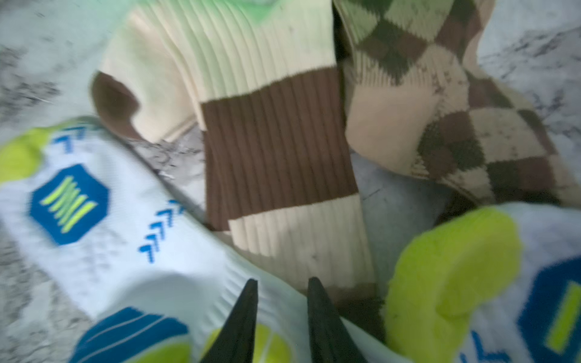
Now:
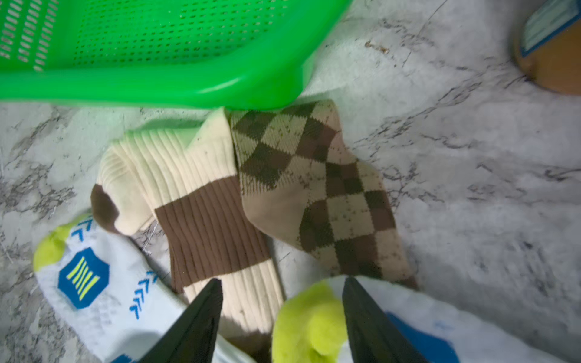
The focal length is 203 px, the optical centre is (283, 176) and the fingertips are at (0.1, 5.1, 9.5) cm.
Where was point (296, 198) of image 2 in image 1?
[423, 105]
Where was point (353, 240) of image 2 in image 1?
[517, 163]
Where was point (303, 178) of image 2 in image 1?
[439, 79]
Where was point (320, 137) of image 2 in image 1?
[468, 26]
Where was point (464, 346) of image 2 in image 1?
out of view
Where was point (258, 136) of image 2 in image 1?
[381, 10]
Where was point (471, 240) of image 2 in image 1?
out of view
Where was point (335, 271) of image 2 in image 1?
[487, 202]
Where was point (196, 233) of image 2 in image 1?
[257, 147]
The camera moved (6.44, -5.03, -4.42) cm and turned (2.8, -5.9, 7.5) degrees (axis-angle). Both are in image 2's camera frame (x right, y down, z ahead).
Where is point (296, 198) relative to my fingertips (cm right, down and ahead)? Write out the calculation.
Same point in image 1: (423, 105)
Lens distortion: small
Corrected for the turn = (423, 105) rotated by (-2.8, 5.9, -7.5) degrees = (442, 91)
Parallax in x = 442 - 296 = 146 px
Pixels from centre = 442 - 283 = 159 px
Depth = (focal length * move right - pixels from centre * move ahead) / parallax = (203 * 6.44 - 159 * (-4.42)) / 146 = (1307.32 - (-702.78)) / 146 = 2010.1 / 146 = 13.8 cm
Right of the camera = (x - centre x) * depth / focal length = (296 - 283) * 13.8 / 203 = 0.9 cm
Down from the camera = (y - centre y) * depth / focal length = (198 - 176) * 13.8 / 203 = 1.5 cm
From the fingertips = (right, down, depth) - fingertips = (0.9, 1.5, 13.8) - (0.1, 5.1, 9.5) = (0.8, -3.6, 4.3) cm
Would closing now pinch that exact spot? no
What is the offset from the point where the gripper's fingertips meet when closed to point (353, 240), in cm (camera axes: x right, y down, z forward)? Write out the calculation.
Same point in image 1: (517, 163)
Lens distortion: small
Corrected for the turn = (517, 163) rotated by (-2.8, 5.9, -7.5) degrees = (567, 136)
Parallax in x = 567 - 353 = 214 px
Pixels from centre = 567 - 283 = 284 px
Depth = (focal length * move right - pixels from centre * move ahead) / parallax = (203 * 6.44 - 284 * (-4.42)) / 214 = (1307.32 - (-1255.28)) / 214 = 2562.6 / 214 = 12.0 cm
Right of the camera ≈ 4.2 cm
Down from the camera ≈ 3.6 cm
From the fingertips = (right, down, depth) - fingertips = (4.2, 3.6, 12.0) - (0.1, 5.1, 9.5) = (4.1, -1.5, 2.5) cm
Would closing now pinch that exact spot? no
